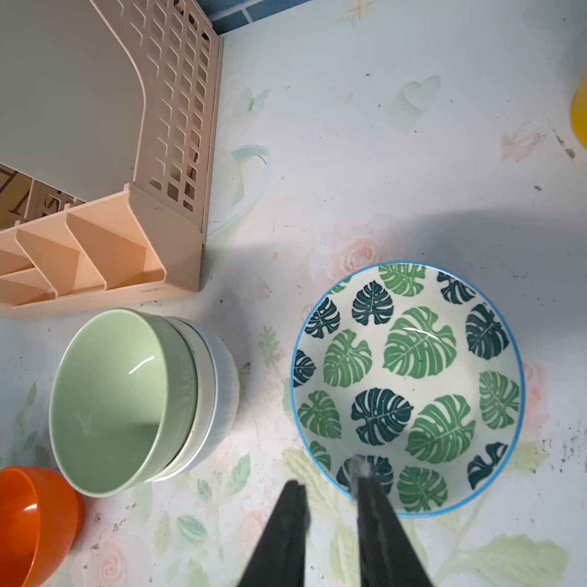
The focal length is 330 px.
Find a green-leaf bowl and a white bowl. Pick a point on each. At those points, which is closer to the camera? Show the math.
Green-leaf bowl: at (407, 375), depth ≈ 22.3 cm
White bowl: at (221, 387), depth ≈ 25.0 cm
Depths: 22.3 < 25.0
Closer to the camera: green-leaf bowl
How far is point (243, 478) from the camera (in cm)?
29.0
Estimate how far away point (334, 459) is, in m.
0.185
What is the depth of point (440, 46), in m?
0.315
